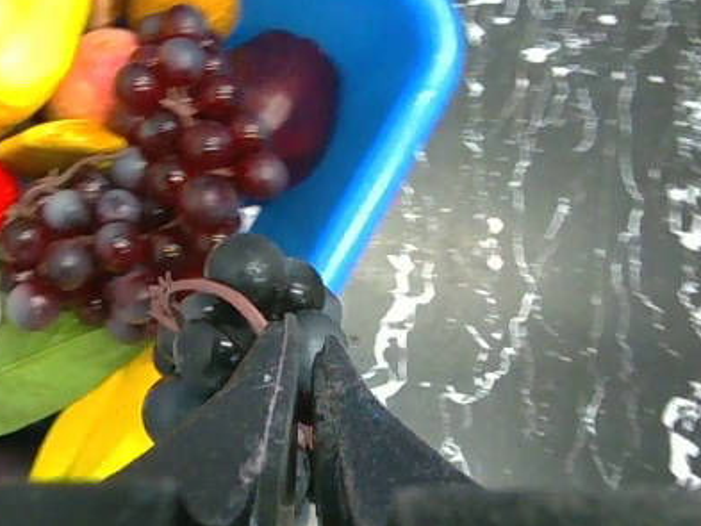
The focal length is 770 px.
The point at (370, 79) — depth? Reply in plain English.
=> The point at (370, 79) has a depth from the camera of 36.4 centimeters.
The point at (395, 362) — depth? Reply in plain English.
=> The point at (395, 362) has a depth from the camera of 43.9 centimeters.
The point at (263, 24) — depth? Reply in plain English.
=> The point at (263, 24) has a depth from the camera of 38.6 centimeters.
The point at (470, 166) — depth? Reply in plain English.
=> The point at (470, 166) has a depth from the camera of 45.6 centimeters.
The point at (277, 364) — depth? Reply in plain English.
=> The point at (277, 364) has a depth from the camera of 12.0 centimeters.
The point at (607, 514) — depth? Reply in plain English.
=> The point at (607, 514) has a depth from the camera of 3.4 centimeters.
